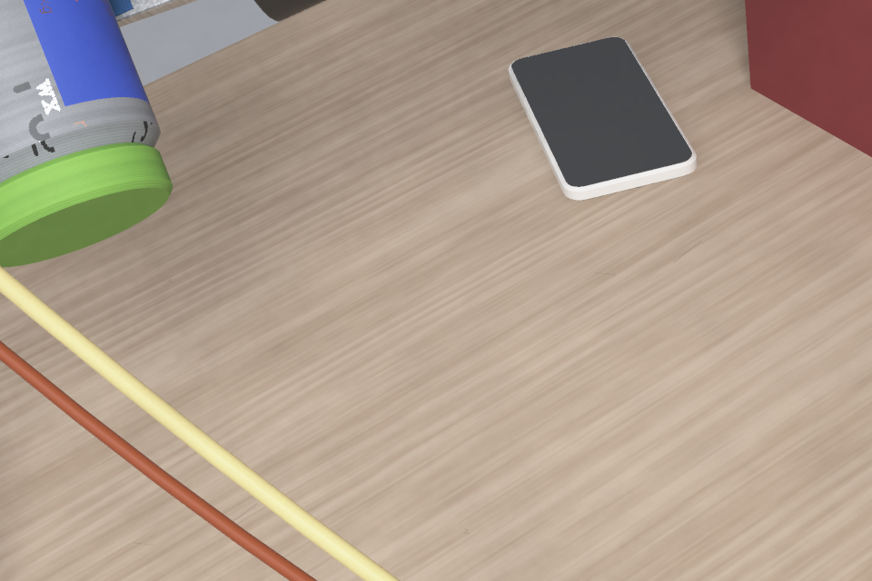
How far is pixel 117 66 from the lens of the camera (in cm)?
55.0

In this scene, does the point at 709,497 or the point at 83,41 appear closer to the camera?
the point at 83,41

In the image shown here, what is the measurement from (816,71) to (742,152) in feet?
0.176

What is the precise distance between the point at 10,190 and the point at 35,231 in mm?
17

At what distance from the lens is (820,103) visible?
904 mm

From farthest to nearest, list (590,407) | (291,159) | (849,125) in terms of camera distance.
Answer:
(291,159)
(849,125)
(590,407)

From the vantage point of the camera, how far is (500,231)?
0.886 metres

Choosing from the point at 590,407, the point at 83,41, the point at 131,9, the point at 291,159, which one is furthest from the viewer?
the point at 291,159

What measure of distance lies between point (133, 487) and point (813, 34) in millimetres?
392

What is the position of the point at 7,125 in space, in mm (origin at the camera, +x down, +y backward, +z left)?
(-48, -529, 125)

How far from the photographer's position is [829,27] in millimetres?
870

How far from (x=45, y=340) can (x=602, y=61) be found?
335mm

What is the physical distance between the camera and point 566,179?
0.898 meters

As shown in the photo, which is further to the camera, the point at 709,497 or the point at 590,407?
the point at 590,407

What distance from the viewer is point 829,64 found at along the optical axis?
883 mm

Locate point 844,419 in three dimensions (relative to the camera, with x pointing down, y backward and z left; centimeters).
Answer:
(5.3, -73.8, -16.6)

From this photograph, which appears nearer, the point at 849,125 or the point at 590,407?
the point at 590,407

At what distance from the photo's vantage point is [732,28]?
100.8 centimetres

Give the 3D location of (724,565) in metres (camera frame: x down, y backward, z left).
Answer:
(0.104, -0.684, -0.109)

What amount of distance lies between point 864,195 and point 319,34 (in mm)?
368

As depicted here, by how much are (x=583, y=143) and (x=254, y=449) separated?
25.2 cm

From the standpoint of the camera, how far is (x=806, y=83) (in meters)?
0.908

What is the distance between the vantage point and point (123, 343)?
2.825 feet
